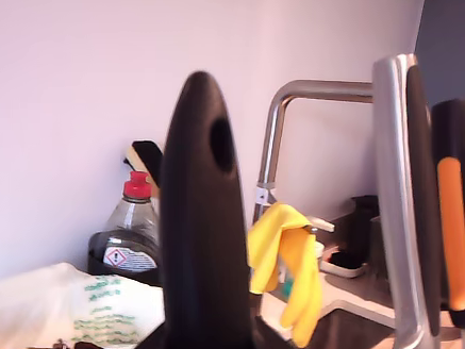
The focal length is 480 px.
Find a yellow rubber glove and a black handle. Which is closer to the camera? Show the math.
Yellow rubber glove: pixel (281, 233), depth ≈ 61.2 cm
Black handle: pixel (424, 175), depth ≈ 21.5 cm
Depths: 21.5 < 61.2
Answer: black handle
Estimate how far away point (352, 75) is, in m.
1.017
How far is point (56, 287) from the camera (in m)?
0.478
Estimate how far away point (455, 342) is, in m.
0.249
